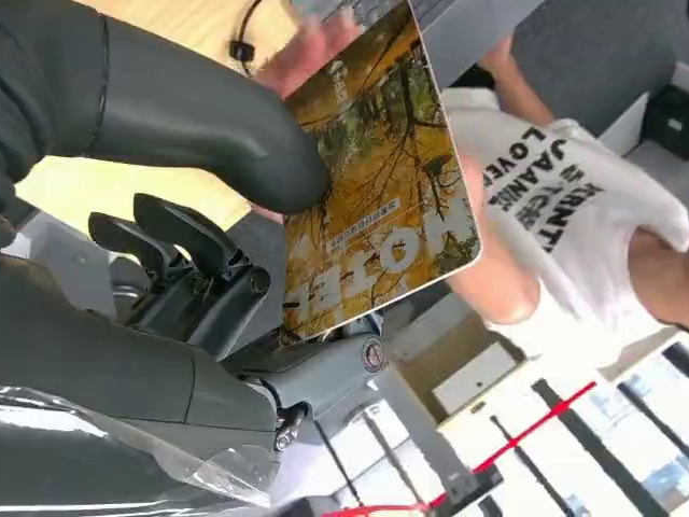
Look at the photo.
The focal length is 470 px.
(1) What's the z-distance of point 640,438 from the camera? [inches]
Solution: Somewhere near 150.8 in.
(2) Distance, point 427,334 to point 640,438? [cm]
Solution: About 226.9 cm.
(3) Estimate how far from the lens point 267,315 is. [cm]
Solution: Roughly 219.1 cm.
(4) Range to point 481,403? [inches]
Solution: Depth: 89.8 in.
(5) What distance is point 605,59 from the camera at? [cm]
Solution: I'd say 219.6 cm.
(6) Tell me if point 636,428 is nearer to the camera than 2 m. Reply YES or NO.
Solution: NO
